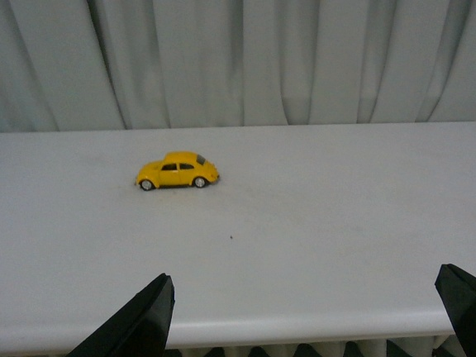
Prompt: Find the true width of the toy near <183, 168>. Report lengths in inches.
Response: about 2.1 in

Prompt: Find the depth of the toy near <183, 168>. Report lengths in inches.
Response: about 19.3 in

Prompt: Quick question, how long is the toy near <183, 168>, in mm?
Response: about 115 mm

